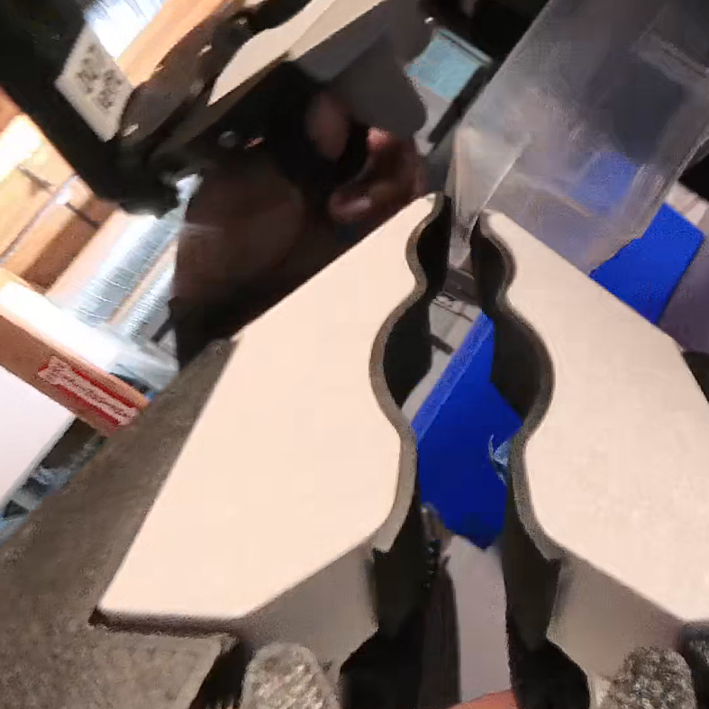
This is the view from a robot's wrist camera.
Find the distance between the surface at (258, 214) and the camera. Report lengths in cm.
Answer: It's 30.3 centimetres away.
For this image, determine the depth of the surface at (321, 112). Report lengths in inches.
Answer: Looks like 9.7 inches.
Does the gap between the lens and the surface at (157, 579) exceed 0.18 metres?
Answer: No.
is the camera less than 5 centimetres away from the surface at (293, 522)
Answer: No.
